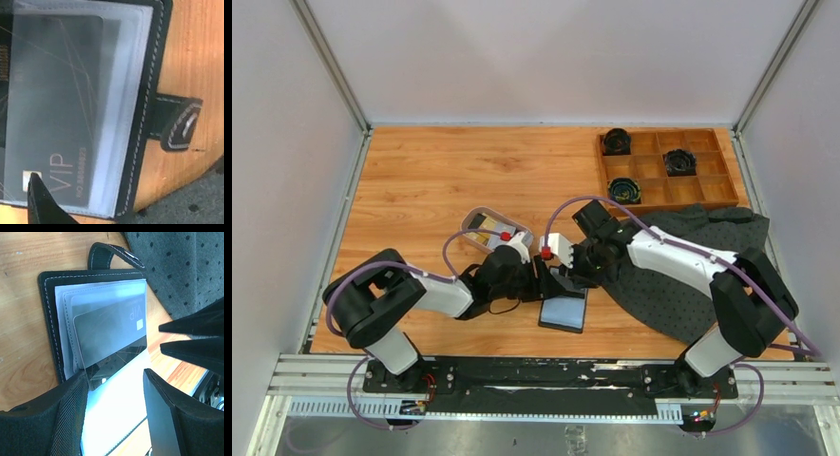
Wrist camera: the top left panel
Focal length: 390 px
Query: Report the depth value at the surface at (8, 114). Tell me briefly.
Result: The surface at (8, 114) appears at a camera distance of 16.6 centimetres.
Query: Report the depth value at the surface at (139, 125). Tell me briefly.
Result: The surface at (139, 125) appears at a camera distance of 17.8 centimetres.
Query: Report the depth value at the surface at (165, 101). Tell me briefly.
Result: The surface at (165, 101) appears at a camera distance of 18.3 centimetres.
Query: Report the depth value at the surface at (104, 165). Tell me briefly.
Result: The surface at (104, 165) appears at a camera distance of 17.9 centimetres.
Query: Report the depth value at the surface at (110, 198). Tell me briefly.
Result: The surface at (110, 198) appears at a camera distance of 18.4 centimetres.
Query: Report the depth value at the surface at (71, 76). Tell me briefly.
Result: The surface at (71, 76) appears at a camera distance of 16.7 centimetres.
